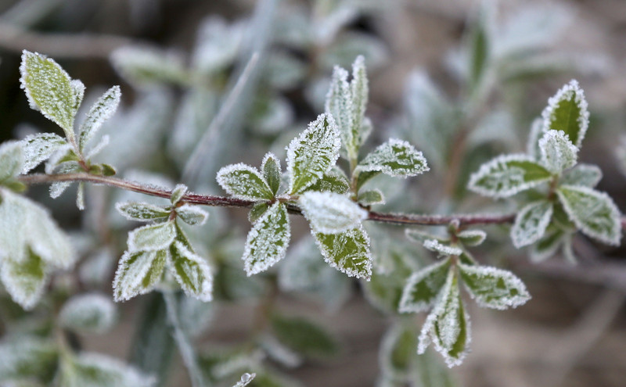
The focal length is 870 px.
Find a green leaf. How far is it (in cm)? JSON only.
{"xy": [48, 90], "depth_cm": 16.2}
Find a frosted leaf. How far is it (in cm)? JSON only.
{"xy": [508, 176], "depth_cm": 18.6}
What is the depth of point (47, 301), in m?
0.244
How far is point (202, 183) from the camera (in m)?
0.243
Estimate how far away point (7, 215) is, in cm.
15.2
